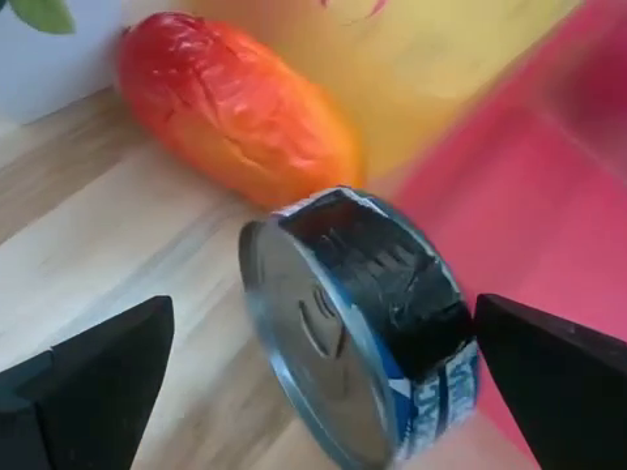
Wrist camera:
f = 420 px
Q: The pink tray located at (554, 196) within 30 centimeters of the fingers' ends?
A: Yes
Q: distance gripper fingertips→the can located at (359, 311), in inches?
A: About 0.6 inches.
